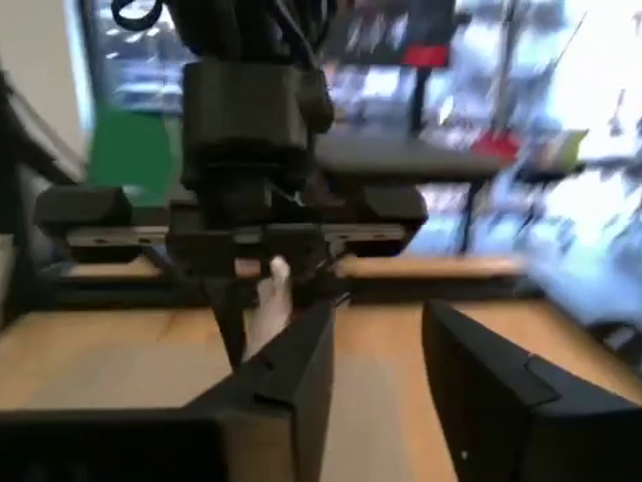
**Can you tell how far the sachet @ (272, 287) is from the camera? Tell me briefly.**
The depth of the sachet @ (272, 287) is 20.9 centimetres.

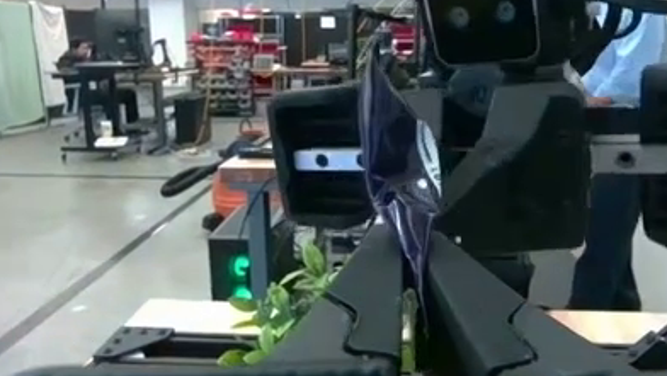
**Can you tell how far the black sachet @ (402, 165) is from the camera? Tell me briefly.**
The depth of the black sachet @ (402, 165) is 11.0 centimetres.

